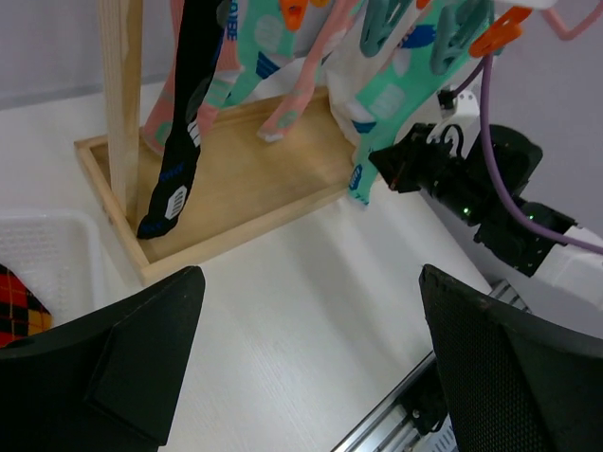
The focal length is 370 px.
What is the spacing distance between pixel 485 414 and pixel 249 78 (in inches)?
24.51

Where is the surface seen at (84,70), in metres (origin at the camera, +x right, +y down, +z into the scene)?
(-0.374, -0.268, 0.636)

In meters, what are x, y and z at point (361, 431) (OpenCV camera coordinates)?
(0.091, 0.312, 0.556)

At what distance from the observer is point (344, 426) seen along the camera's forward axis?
21.67 inches

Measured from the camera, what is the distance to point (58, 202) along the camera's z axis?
0.546m

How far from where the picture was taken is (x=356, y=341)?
622 millimetres

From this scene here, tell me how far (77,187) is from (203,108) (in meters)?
0.232

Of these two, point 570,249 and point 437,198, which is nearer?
point 570,249

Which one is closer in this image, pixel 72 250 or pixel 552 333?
pixel 552 333

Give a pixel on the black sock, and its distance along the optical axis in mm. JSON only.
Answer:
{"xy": [182, 141], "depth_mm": 434}

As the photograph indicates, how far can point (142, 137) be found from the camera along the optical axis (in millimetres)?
623

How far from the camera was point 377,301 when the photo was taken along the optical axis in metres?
0.673

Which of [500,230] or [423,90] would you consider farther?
[423,90]

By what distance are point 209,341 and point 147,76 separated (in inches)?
20.40

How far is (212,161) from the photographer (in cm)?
67.3

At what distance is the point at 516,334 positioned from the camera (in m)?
0.078

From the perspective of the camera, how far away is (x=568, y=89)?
60.0cm

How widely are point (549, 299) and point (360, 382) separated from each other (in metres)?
0.470
